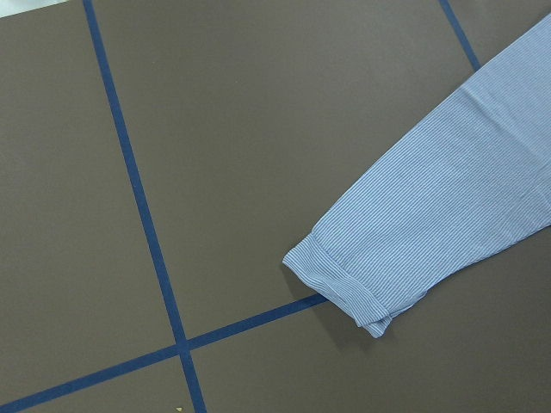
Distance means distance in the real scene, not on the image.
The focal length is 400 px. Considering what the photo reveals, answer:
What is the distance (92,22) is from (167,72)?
0.104 m

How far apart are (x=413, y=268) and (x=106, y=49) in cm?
39.6

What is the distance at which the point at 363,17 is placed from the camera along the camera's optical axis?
0.464m

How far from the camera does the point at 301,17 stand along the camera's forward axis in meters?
0.458

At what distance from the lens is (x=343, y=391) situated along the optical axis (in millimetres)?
370

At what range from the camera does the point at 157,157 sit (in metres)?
0.409

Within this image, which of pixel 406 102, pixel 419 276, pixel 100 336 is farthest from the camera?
pixel 406 102

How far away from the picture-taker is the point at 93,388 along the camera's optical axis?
14.04 inches

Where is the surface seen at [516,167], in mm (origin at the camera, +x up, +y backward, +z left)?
(45, -431, -260)

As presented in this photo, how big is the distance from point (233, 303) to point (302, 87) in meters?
0.240

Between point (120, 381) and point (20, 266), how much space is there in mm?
144

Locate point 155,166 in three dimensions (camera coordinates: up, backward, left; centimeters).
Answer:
(4.3, -40.7, 12.2)

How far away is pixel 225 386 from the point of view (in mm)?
364

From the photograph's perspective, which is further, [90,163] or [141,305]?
[90,163]

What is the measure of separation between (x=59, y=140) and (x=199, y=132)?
0.141m

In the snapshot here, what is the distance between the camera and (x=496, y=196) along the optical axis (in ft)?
1.383

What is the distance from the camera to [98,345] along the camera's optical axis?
1.198ft

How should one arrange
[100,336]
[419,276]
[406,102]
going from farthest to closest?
[406,102]
[419,276]
[100,336]

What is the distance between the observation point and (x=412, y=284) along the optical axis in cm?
38.9

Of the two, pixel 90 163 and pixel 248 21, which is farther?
pixel 248 21

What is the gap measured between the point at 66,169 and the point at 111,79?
0.108 metres

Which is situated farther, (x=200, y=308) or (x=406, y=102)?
(x=406, y=102)

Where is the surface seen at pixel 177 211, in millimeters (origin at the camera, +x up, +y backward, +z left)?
(-2, -398, 98)
